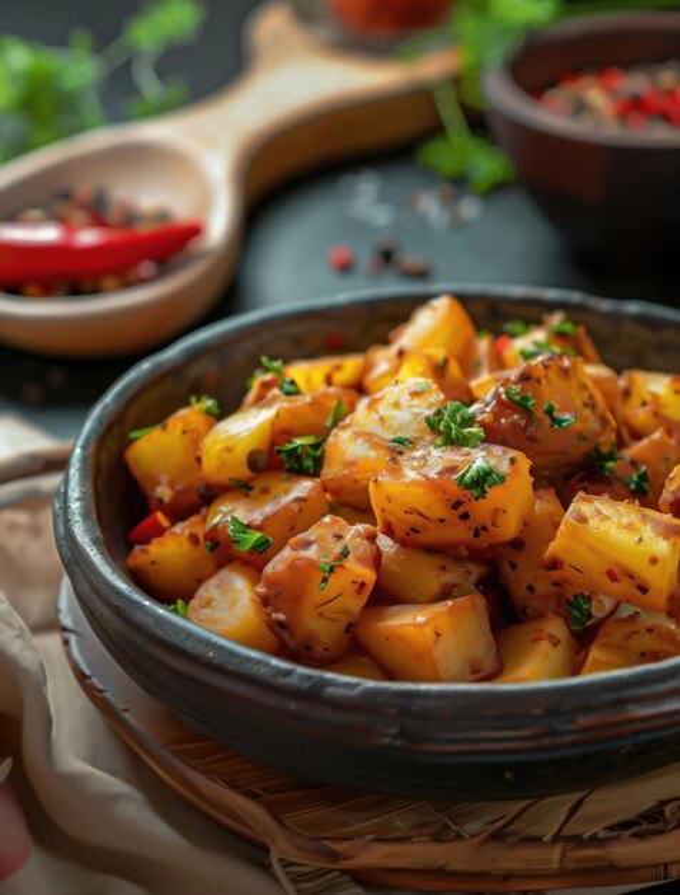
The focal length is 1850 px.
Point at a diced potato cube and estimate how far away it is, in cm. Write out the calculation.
Position in the image: (455, 496)
Opposite edges: (372, 503), (532, 491)
Size in pixels = √((532 − 372)² + (503 − 491)²) = 160 px
Actual size ≈ 3.0 cm
Distance from the camera = focal length × actual size / size in pixels = 1850 × 3.0 / 160 = 34.7 cm
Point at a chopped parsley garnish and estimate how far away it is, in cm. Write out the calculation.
Position in the image: (455, 426)
Opposite edges: (426, 416), (483, 439)
Size in pixels = √((483 − 426)² + (439 − 416)²) = 61 px
Actual size ≈ 1.2 cm
Distance from the camera = focal length × actual size / size in pixels = 1850 × 1.2 / 61 = 36.4 cm
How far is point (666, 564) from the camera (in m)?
0.34
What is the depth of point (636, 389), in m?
0.41
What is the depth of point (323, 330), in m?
0.45
